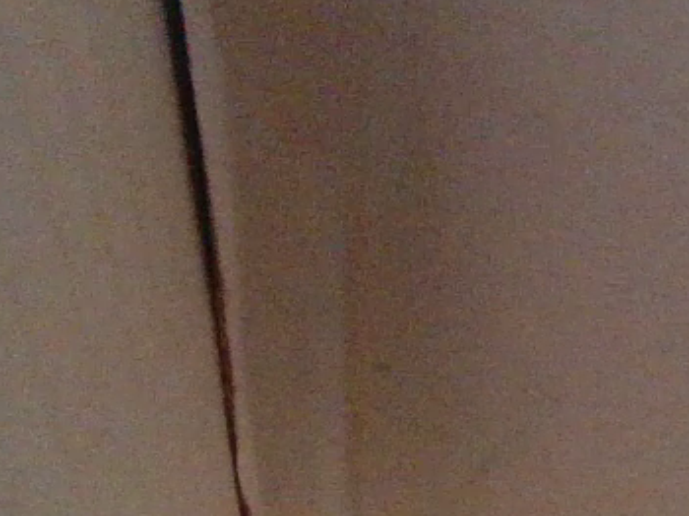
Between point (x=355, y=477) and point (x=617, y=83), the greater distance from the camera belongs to point (x=355, y=477).
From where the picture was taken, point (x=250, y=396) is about 7 centimeters away.
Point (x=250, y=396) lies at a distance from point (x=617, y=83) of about 4 centimeters.
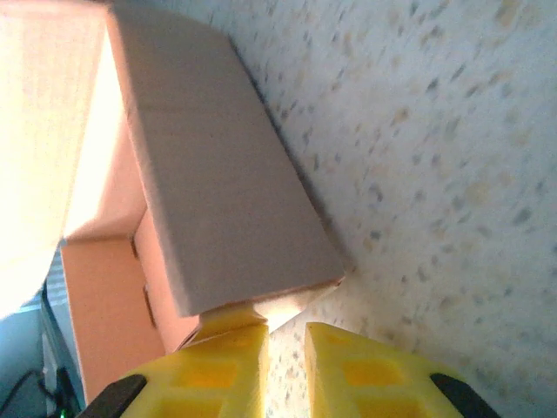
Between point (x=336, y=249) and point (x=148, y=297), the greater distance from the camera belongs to point (x=148, y=297).
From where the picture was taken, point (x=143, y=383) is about 6 centimeters away.
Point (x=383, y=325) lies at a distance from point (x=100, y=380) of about 14 centimeters.
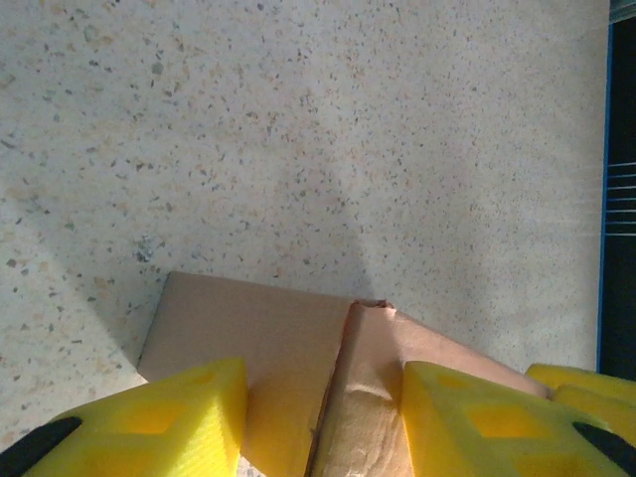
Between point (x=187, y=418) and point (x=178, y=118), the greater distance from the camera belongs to point (x=178, y=118).
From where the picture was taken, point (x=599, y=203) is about 56 centimeters away.
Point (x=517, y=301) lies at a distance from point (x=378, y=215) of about 22 centimeters.
